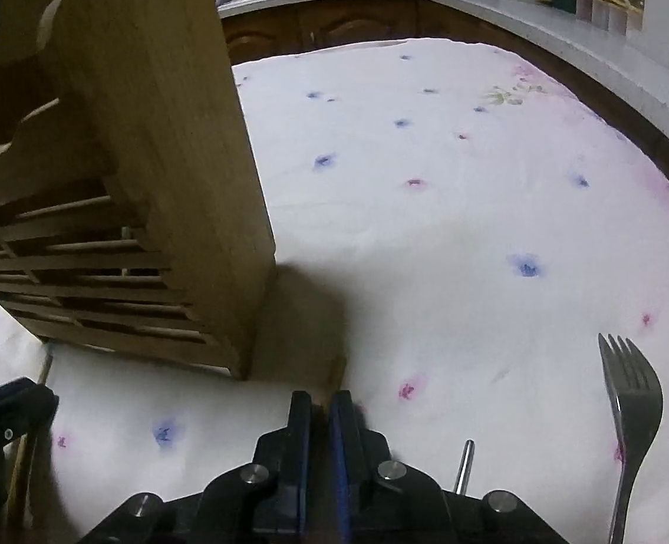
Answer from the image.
The estimated depth of the point at 470,338 from the camera is 13.4 cm.
A string stretched from the point at 221,394 to the point at 28,236 would measure 9.2 cm.
The photo places the point at 28,236 at a depth of 8.2 cm.
The distance of the point at 346,355 from the point at 339,386 is about 1.3 cm.
Looking at the point at 274,193 and the point at 346,355, the camera sits closer to the point at 346,355.
The distance from the camera to the point at 339,386 exceeds that to the point at 183,231 by 3.9 cm.
The distance between the camera and the point at 221,394 comes out to 13.0 cm.
